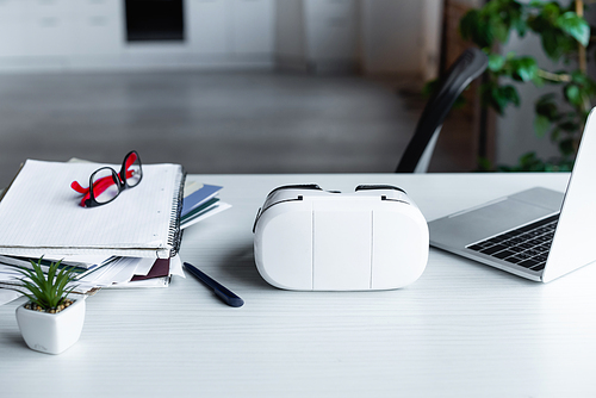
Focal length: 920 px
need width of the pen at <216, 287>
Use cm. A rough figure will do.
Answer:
1 cm
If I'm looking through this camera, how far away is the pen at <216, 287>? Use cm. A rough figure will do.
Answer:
103 cm
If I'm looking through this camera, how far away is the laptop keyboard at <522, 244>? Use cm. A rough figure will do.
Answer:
112 cm
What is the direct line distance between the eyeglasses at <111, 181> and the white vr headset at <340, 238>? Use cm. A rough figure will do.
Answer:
32 cm
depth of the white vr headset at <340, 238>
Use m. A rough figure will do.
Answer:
0.99 m
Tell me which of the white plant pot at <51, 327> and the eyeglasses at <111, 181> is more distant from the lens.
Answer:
The eyeglasses
